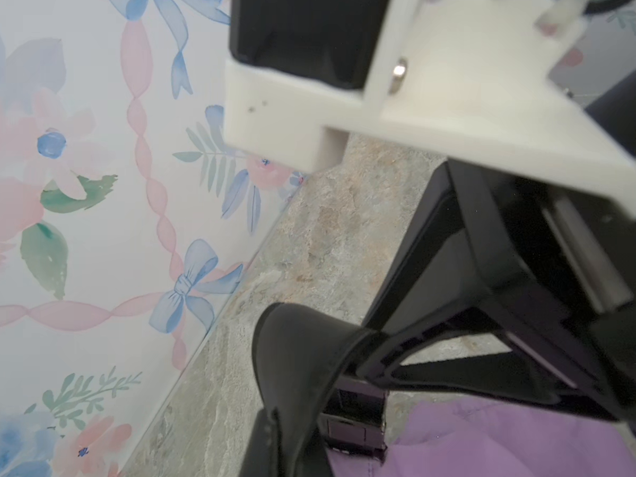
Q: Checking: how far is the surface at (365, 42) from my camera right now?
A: around 6.1 cm
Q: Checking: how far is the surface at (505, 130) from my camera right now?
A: around 7.2 cm
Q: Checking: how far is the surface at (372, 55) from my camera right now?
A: around 6.2 cm
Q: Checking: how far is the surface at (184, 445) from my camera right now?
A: around 47.6 cm
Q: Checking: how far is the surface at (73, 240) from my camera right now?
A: around 41.2 cm
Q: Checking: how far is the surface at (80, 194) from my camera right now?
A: around 40.8 cm
